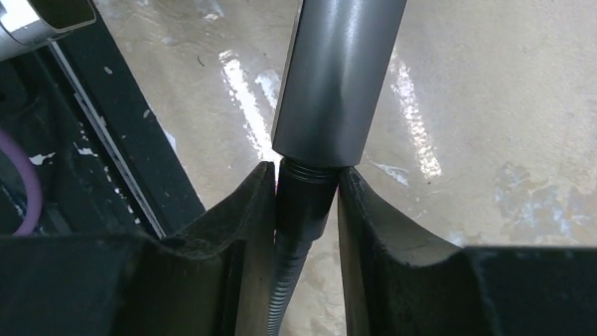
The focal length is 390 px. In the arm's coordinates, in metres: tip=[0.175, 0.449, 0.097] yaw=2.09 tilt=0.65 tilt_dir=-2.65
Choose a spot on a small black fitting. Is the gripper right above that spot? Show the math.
Small black fitting: at (306, 191)
Going straight down, the gripper lands at: (307, 170)
Error right in the picture ≈ -0.001 m
Error up in the picture ≈ 0.000 m
Picture right, in the arm's axes = (cos(yaw), sin(yaw)) = (cos(2.09), sin(2.09)) = (-0.496, 0.868)
Picture up, in the arm's axes = (-sin(yaw), cos(yaw)) = (-0.868, -0.496)
Move = error right * picture right + error up * picture up = -0.001 * (-0.496, 0.868) + 0.000 * (-0.868, -0.496) = (0.000, -0.001) m
Goal = tip + move = (0.175, 0.449) + (0.000, -0.001) = (0.175, 0.448) m
Distance to move = sqrt(0.000^2 + (-0.001)^2) = 0.001 m
Lined up (within 0.02 m)? 0.001 < 0.02, so yes
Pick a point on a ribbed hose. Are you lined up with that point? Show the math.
Ribbed hose: at (290, 253)
Going straight down, the gripper lands at: (307, 170)
Error right in the picture ≈ -0.006 m
Error up in the picture ≈ -0.024 m
Picture right, in the arm's axes = (cos(yaw), sin(yaw)) = (cos(2.09), sin(2.09)) = (-0.496, 0.868)
Picture up, in the arm's axes = (-sin(yaw), cos(yaw)) = (-0.868, -0.496)
Move = error right * picture right + error up * picture up = -0.006 * (-0.496, 0.868) + (-0.024) * (-0.868, -0.496) = (0.024, 0.007) m
Goal = tip + move = (0.175, 0.449) + (0.024, 0.007) = (0.199, 0.456) m
Distance to move = sqrt(0.024^2 + 0.007^2) = 0.025 m
Lined up (within 0.02 m)? 0.025 >= 0.02, so no
